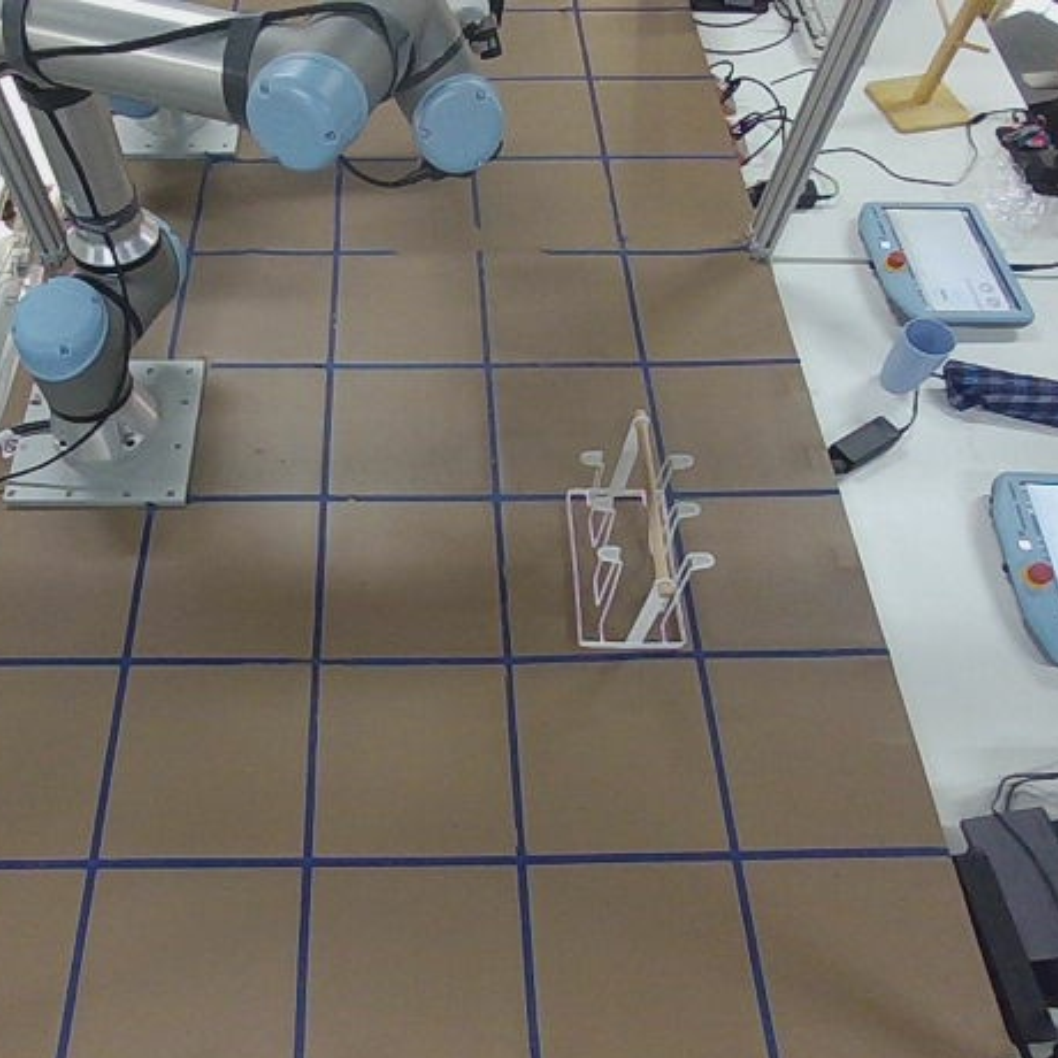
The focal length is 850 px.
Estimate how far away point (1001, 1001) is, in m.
0.872
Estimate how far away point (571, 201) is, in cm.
148.3
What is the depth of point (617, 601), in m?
1.099
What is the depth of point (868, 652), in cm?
105.8
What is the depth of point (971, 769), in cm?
106.1
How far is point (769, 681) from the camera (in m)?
1.039
